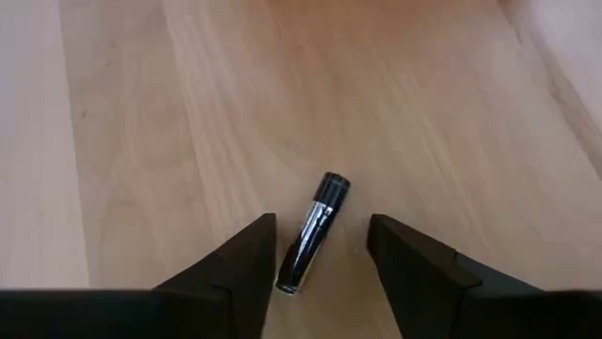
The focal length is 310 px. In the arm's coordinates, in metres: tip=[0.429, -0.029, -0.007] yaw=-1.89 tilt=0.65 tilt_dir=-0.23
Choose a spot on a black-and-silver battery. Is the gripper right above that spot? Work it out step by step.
Black-and-silver battery: at (310, 232)
Where the gripper would land: (331, 225)
Error right in the picture ≈ -0.007 m
Error up in the picture ≈ -0.003 m
Picture right, in the arm's axes = (cos(yaw), sin(yaw)) = (cos(-1.89), sin(-1.89)) = (-0.314, -0.949)
Picture up, in the arm's axes = (-sin(yaw), cos(yaw)) = (0.949, -0.314)
Move = error right × picture right + error up × picture up = -0.007 × (-0.314, -0.949) + (-0.003) × (0.949, -0.314) = (-0.001, 0.008) m
Target = tip + move = (0.429, -0.029) + (-0.001, 0.008) = (0.428, -0.021) m
Length of the move = √((-0.001)² + 0.008²) = 0.008 m
Lined up (within 0.02 m)? 0.008 < 0.02, so yes
